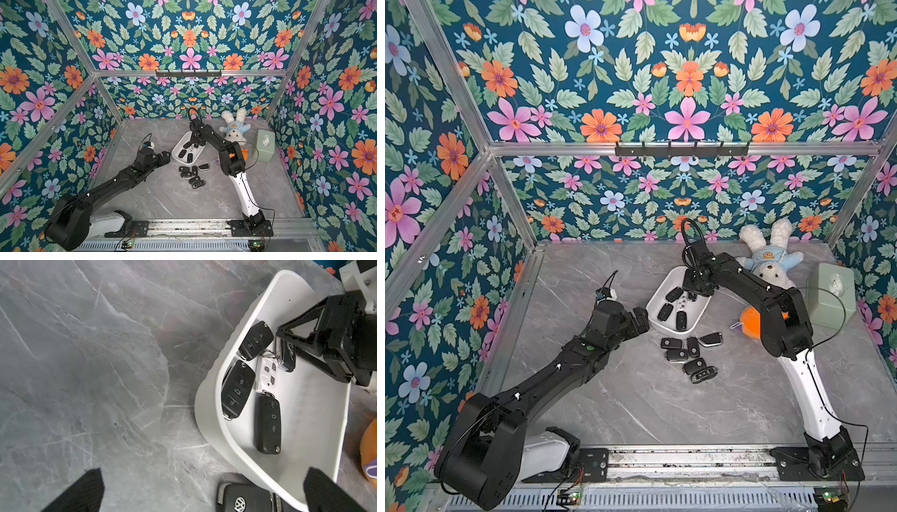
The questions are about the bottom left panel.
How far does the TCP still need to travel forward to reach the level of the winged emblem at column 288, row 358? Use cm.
20.1 centimetres ahead.

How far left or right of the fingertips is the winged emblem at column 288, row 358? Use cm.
Estimate: 11.2 centimetres right.

